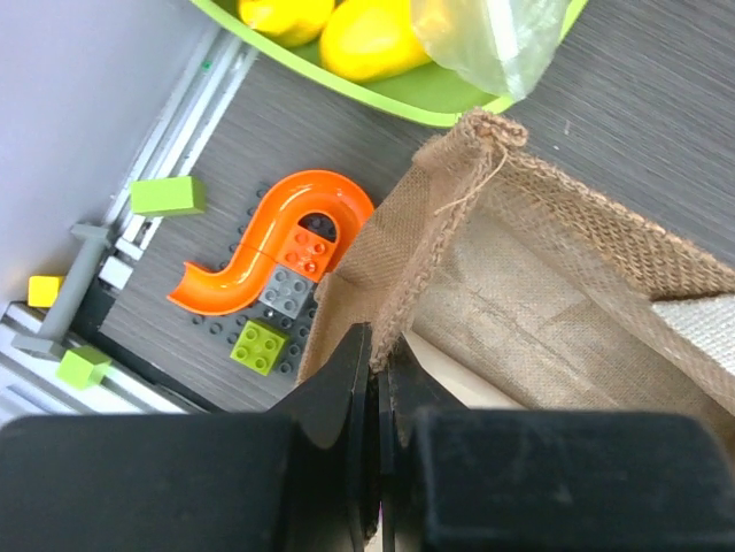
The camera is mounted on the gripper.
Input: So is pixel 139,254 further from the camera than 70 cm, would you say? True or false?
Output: False.
